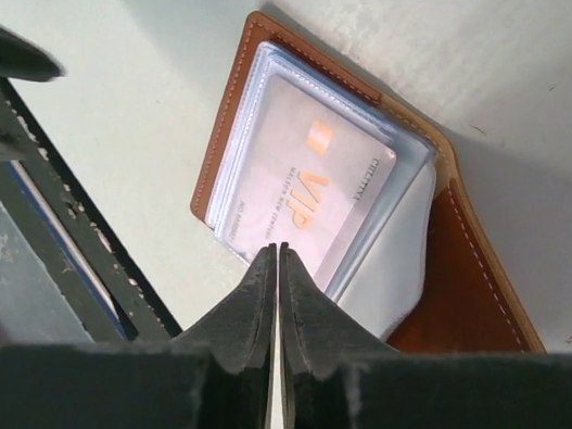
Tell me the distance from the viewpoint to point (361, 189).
15.9 centimetres

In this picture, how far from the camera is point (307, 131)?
16.2 centimetres

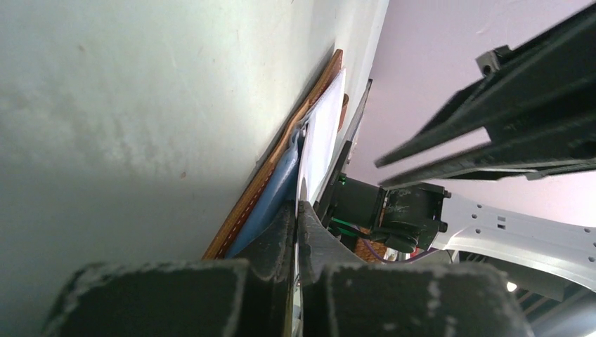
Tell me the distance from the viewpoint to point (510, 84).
12.7 centimetres

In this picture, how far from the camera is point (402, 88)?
63.0 centimetres

